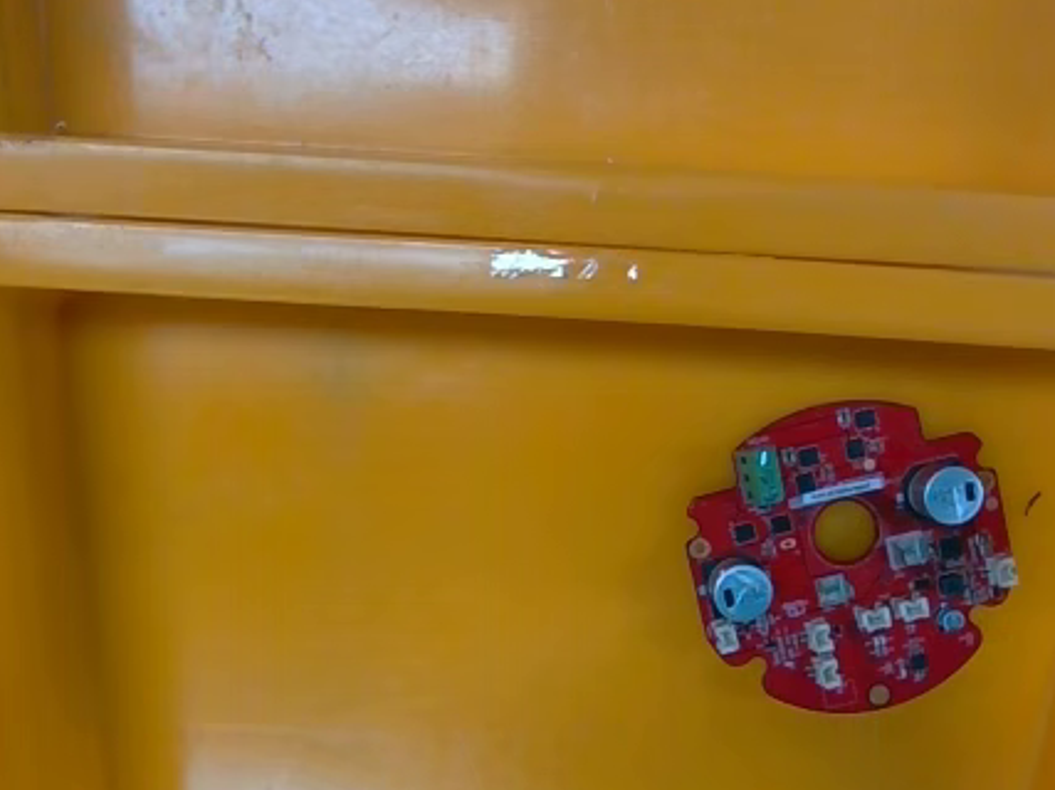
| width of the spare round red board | 9cm. |
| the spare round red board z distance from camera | 28cm. |
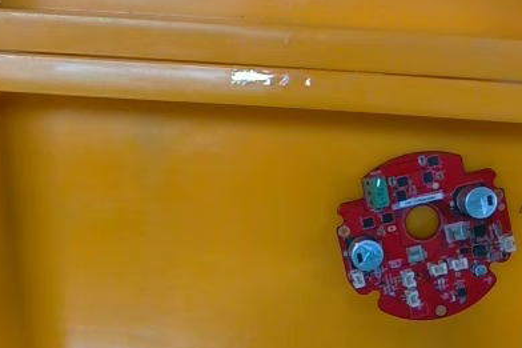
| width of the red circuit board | 9cm. |
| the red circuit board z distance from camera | 28cm. |
